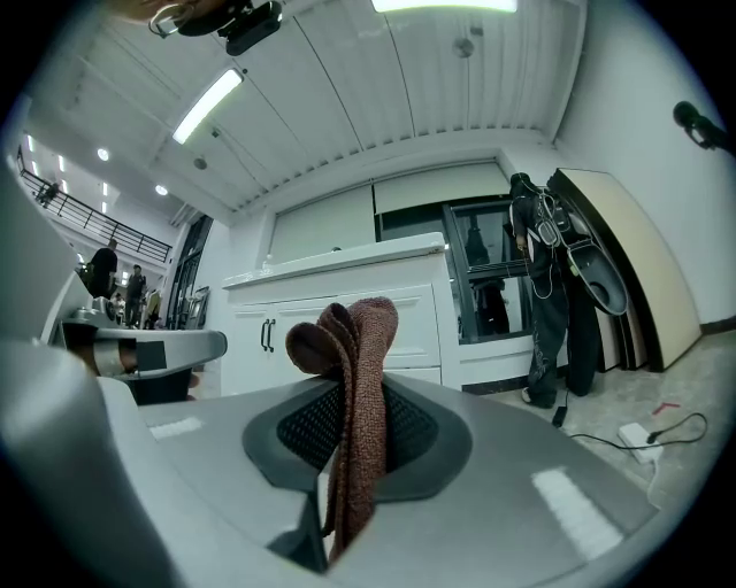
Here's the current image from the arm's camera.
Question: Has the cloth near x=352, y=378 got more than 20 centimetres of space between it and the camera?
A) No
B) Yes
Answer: A) No

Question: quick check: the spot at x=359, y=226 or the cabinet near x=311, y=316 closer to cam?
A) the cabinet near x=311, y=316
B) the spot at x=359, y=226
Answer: A) the cabinet near x=311, y=316

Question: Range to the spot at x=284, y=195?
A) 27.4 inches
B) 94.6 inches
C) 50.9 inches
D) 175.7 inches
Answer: B) 94.6 inches

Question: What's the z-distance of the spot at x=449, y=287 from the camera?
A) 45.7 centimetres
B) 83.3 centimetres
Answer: A) 45.7 centimetres

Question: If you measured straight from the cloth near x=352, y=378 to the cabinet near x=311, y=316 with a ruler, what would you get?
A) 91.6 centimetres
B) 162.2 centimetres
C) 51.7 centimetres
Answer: C) 51.7 centimetres

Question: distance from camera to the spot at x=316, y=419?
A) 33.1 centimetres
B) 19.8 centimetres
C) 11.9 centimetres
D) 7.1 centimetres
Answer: D) 7.1 centimetres

